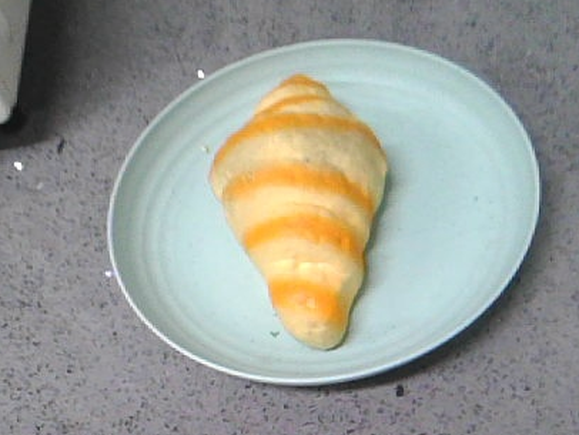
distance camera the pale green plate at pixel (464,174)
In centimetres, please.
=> 34.2 centimetres
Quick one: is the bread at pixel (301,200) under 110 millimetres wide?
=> yes
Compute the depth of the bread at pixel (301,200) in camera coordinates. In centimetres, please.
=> 30.7 centimetres
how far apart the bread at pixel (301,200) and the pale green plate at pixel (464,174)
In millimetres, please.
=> 90 millimetres
